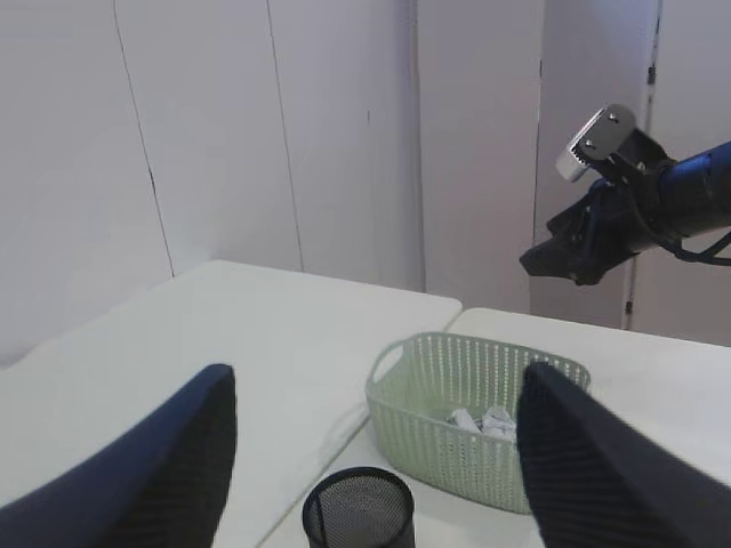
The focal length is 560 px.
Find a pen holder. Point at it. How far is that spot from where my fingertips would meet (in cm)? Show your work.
Where the fingertips would meet: pixel (377, 403), depth ≈ 12.0 cm
Pen holder: pixel (358, 514), depth ≈ 46.3 cm
Forward = object depth - fingertip depth = 46.3 - 12.0 = 34.3 cm
Right of the fingertips ≈ -1.0 cm
Down from the fingertips ≈ 18.0 cm
Total distance = √(forward² + right² + down²) = √(34.3² + (-1.0)² + 18.0²) = 38.7 cm
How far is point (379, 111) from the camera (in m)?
1.738
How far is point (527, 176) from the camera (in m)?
1.859
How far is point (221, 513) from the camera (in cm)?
11.0
